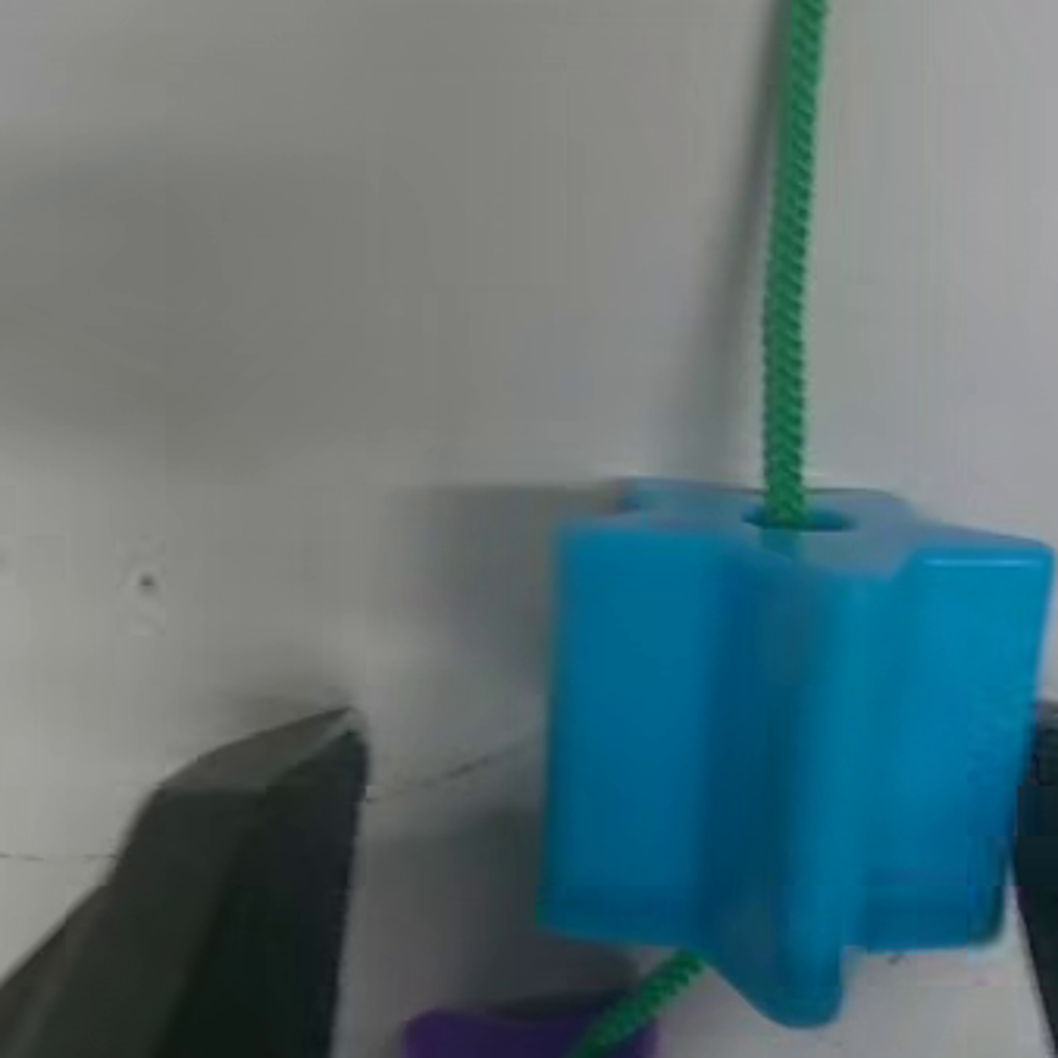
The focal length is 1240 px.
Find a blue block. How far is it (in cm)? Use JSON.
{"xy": [793, 712], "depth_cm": 7.5}
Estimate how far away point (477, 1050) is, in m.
0.098
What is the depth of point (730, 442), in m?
0.097
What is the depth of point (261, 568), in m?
0.098
